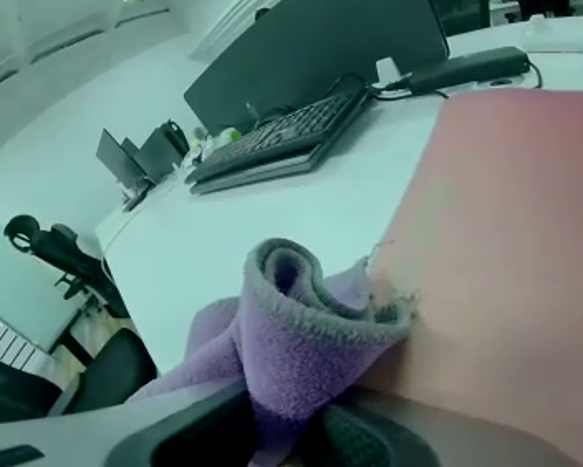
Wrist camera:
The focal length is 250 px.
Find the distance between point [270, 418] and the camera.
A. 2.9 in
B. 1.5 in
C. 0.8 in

A.

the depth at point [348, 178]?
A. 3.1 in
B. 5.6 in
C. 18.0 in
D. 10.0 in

D.

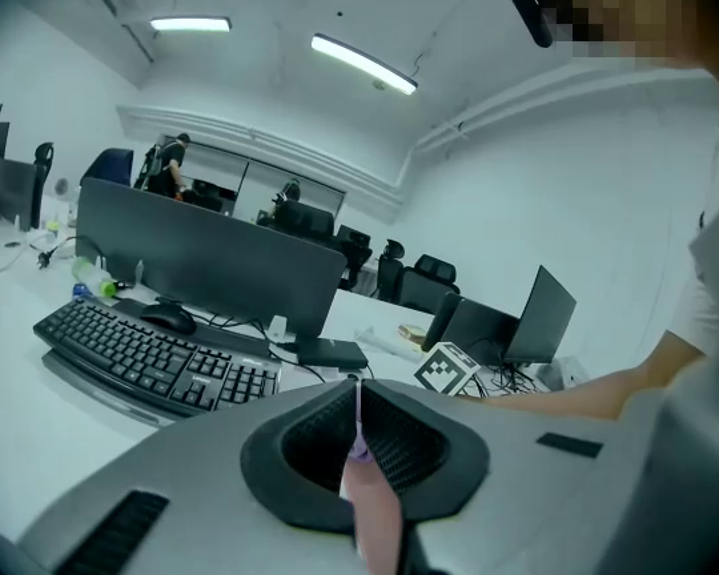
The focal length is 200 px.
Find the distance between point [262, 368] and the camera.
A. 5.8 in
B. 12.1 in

B.

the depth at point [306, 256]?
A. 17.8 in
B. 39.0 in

A.

